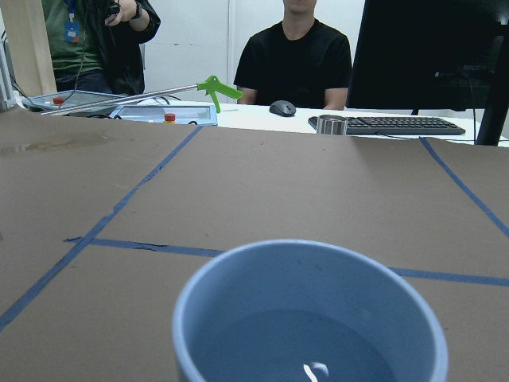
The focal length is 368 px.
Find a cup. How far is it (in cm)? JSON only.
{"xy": [306, 314], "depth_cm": 15.2}
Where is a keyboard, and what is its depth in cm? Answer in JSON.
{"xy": [389, 124], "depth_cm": 109.7}
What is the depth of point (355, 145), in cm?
61.8
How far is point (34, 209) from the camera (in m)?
0.38
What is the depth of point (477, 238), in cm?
36.0
